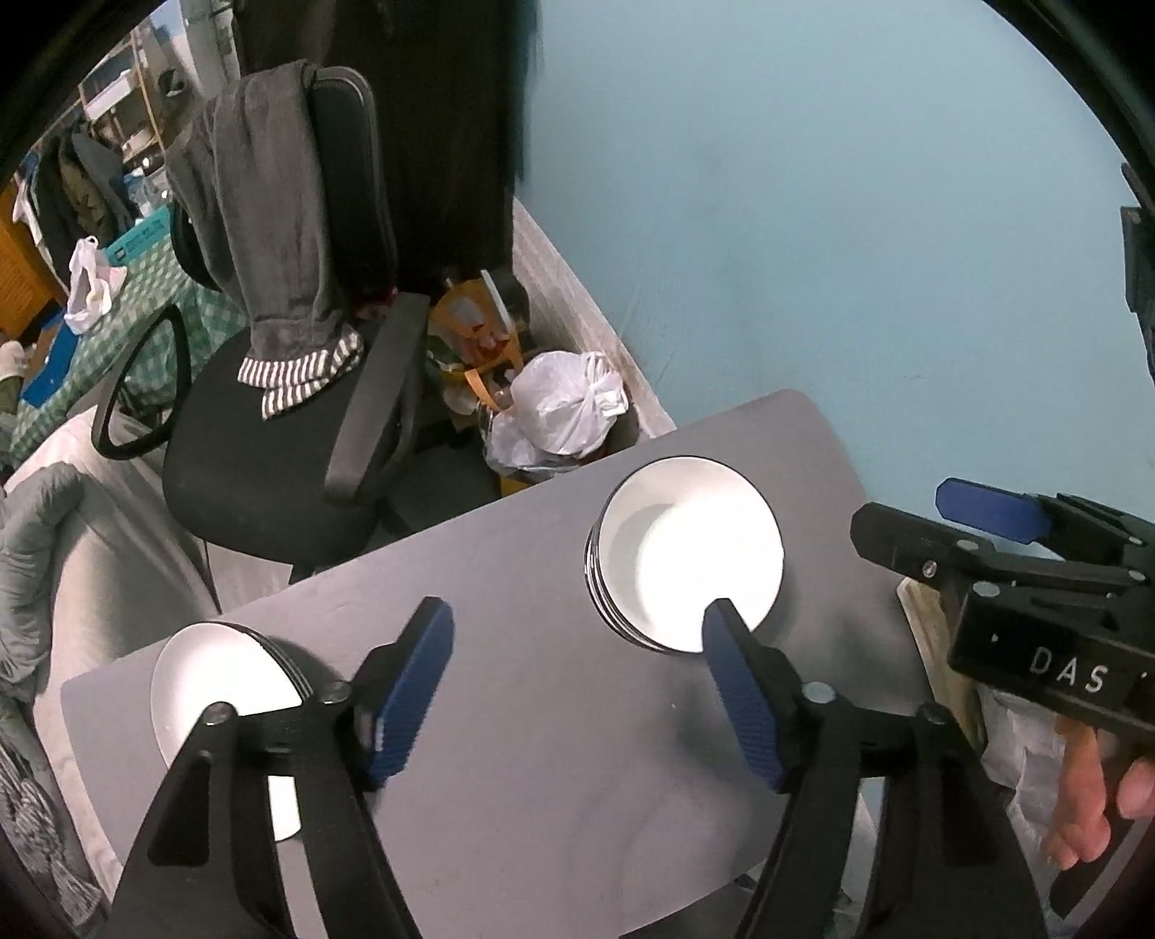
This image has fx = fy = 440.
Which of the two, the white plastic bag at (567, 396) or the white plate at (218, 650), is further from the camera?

The white plastic bag

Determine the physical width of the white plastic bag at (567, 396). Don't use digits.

Nineteen centimetres

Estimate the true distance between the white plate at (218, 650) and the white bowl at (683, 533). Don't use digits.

Thirty-five centimetres

